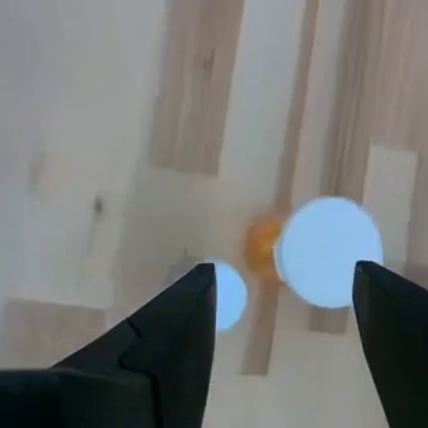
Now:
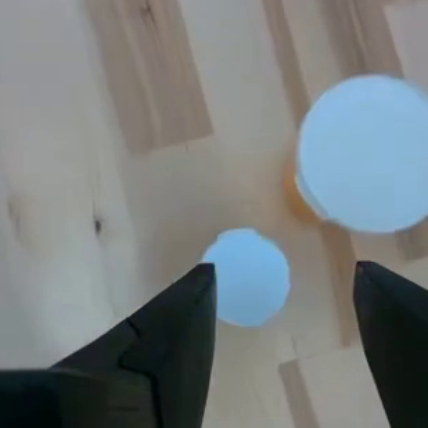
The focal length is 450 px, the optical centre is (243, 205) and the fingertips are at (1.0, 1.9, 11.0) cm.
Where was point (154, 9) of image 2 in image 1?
[214, 66]
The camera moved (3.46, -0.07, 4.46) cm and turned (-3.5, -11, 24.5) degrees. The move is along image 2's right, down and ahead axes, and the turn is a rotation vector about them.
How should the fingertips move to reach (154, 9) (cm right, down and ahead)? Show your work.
Same point in image 1: (214, 66)
Lens distortion: small
With the camera's turn undone = (214, 66) rotated by (3.5, 11, -24.5) degrees = (236, 44)
Disparity in x = 236 - 154 = 82 px
Pixels from centre = 236 - 243 = -7 px
Depth = (focal length · move right - pixels from centre · move ahead) / disparity = (450 · 3.46 - (-7) · 4.46) / 82 = (1557 - (-31.22)) / 82 = 1588.22 / 82 = 19.4 cm
Right of the camera = (x - centre x) · depth / focal length = (154 - 243) · 19.4 / 450 = -3.8 cm
Down from the camera = (y - centre y) · depth / focal length = (9 - 205) · 19.4 / 450 = -8.4 cm
From the fingertips = (right, down, depth) - fingertips = (-3.8, -8.4, 19.4) - (1.0, 1.9, 11.0) = (-4.8, -10.3, 8.4) cm
Between the fingers? no
